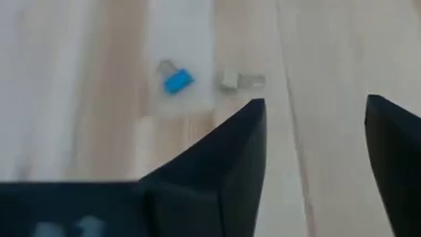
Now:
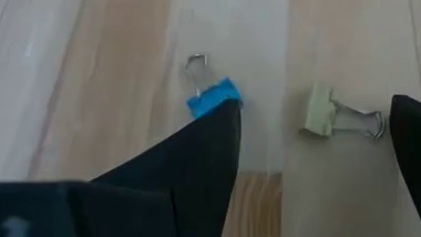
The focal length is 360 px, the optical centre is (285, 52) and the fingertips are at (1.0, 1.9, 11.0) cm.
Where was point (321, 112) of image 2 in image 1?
[232, 78]
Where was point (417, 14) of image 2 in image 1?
[282, 27]
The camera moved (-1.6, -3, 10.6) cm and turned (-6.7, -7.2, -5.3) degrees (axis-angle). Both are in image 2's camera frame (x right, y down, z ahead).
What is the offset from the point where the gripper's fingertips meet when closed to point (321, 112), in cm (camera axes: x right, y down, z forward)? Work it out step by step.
In image 1: (232, 78)
Lens distortion: small
Corrected for the turn = (232, 78) rotated by (6.7, 7.2, 5.3) degrees = (277, 33)
Parallax in y = 33 - 112 = -79 px
Pixels from centre = 33 - 52 = -19 px
Depth = (focal length · move down - pixels from centre · move ahead) / parallax = (360 · (-3) - (-19) · 10.6) / (-79) = (-1080 - (-201.4)) / (-79) = -878.6 / (-79) = 11.1 cm
Right of the camera = (x - centre x) · depth / focal length = (321 - 285) · 11.1 / 360 = 1.1 cm
Down from the camera = (y - centre y) · depth / focal length = (112 - 52) · 11.1 / 360 = 1.9 cm
From the fingertips = (right, down, depth) - fingertips = (1.1, 1.9, 11.1) - (1.0, 1.9, 11.0) = (0.1, 0.0, 0.1) cm
If I closed now, would that point be between the fingertips? yes
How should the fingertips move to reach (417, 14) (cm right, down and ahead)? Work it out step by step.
In image 1: (282, 27)
Lens distortion: small
Corrected for the turn = (282, 27) rotated by (6.7, 7.2, 5.3) degrees = (332, -14)
Parallax in x = 332 - 417 = -85 px
Pixels from centre = 332 - 285 = 47 px
Depth = (focal length · move right - pixels from centre · move ahead) / parallax = (360 · (-1.6) - 47 · 10.6) / (-85) = (-576 - 498.2) / (-85) = -1074.2 / (-85) = 12.6 cm
Right of the camera = (x - centre x) · depth / focal length = (417 - 285) · 12.6 / 360 = 4.6 cm
Down from the camera = (y - centre y) · depth / focal length = (14 - 52) · 12.6 / 360 = -1.3 cm
From the fingertips = (right, down, depth) - fingertips = (4.6, -1.3, 12.6) - (1.0, 1.9, 11.0) = (3.6, -3.2, 1.6) cm
If I closed now, would that point be between the fingertips? no
